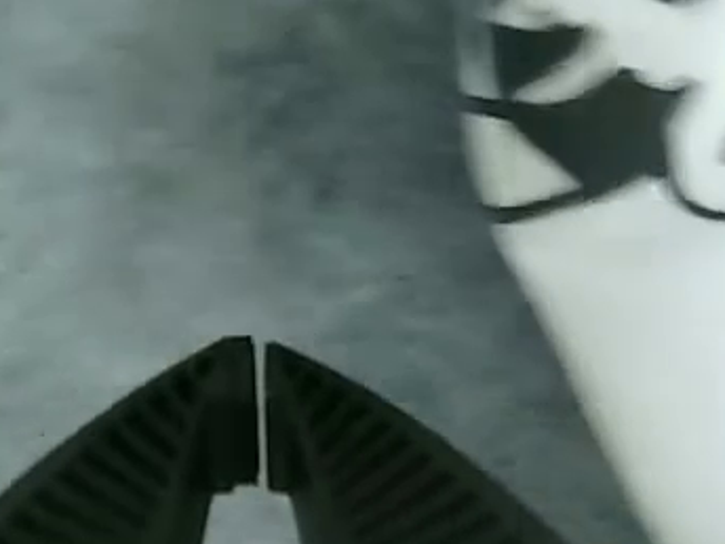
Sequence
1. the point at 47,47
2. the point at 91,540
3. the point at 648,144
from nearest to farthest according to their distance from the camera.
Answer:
the point at 91,540 < the point at 648,144 < the point at 47,47

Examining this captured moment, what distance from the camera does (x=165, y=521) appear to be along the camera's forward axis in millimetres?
98

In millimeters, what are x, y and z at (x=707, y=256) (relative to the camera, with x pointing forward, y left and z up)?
(158, -56, 3)

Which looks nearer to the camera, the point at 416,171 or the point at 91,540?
the point at 91,540

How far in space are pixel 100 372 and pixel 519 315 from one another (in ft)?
0.261

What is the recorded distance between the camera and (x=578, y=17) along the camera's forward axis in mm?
158

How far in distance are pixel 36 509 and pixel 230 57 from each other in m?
0.100

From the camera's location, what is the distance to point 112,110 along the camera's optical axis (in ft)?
0.579

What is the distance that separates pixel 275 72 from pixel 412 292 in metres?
0.047

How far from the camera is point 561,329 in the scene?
6.65 inches

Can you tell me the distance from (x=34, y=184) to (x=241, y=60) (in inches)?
1.85

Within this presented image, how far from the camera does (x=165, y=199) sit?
0.581 feet

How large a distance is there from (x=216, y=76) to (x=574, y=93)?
65 millimetres

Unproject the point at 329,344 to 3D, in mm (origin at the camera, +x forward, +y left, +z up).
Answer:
(176, 6, -13)

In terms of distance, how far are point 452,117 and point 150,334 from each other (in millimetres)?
69

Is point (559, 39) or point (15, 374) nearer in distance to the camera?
point (559, 39)

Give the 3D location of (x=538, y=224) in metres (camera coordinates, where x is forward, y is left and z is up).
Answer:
(0.165, -0.030, 0.008)

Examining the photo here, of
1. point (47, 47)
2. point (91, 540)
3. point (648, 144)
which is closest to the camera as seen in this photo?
point (91, 540)

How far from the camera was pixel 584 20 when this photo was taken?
0.158 m

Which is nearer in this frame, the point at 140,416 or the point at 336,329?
the point at 140,416

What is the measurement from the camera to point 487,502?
3.94 inches

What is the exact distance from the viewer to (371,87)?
171 mm

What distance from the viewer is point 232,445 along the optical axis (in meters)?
0.121
